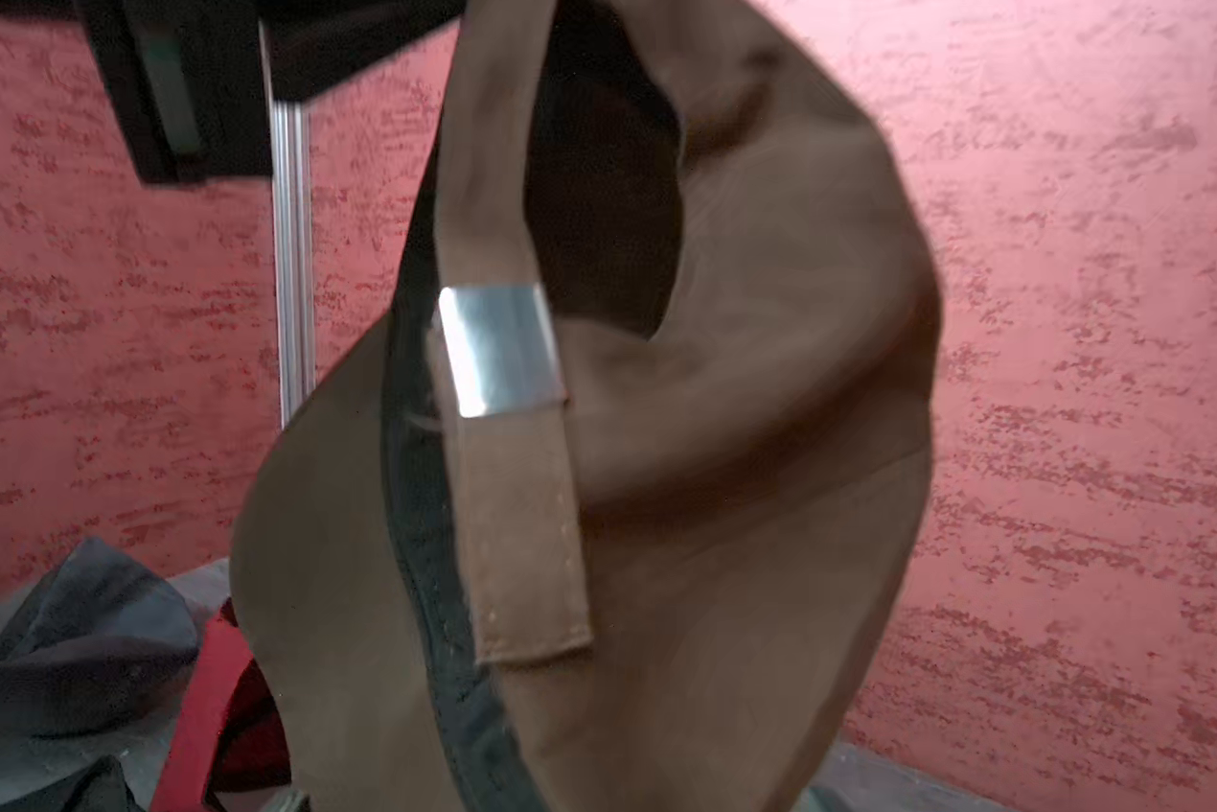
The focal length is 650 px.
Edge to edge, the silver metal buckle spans 0.8 in.
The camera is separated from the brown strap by 4.4 in.
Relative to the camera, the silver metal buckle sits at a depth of 4.6 in.
